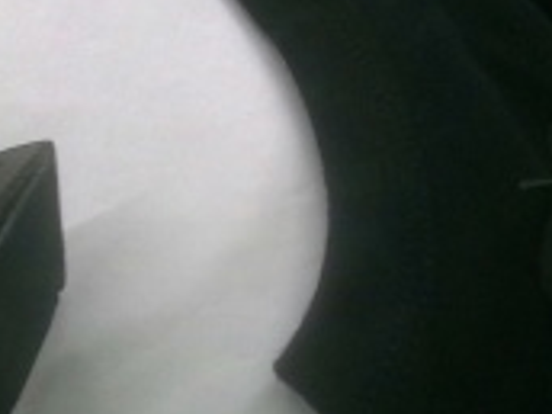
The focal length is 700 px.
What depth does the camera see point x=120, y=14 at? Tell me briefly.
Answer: Somewhere near 0.133m.
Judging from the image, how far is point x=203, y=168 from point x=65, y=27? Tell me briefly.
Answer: 0.040m
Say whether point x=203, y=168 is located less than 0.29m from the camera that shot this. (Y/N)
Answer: Y
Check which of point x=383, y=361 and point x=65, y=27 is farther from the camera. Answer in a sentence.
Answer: The more distant is point x=65, y=27.
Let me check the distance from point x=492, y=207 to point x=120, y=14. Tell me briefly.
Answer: approx 0.077m
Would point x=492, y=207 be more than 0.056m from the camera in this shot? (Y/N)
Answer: Y
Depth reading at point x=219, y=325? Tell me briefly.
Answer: Somewhere near 0.114m.
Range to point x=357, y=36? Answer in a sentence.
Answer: It's 0.126m away.
